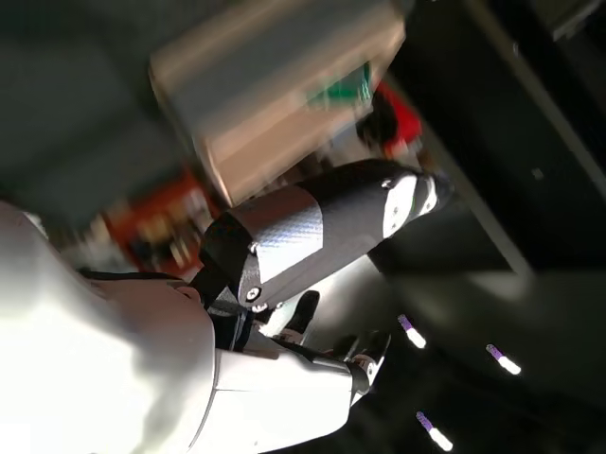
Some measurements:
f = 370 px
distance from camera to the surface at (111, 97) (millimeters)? 305
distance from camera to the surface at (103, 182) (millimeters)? 427
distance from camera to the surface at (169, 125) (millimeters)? 414
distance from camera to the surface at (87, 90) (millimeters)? 279
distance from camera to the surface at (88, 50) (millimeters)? 245
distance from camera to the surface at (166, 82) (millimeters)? 331
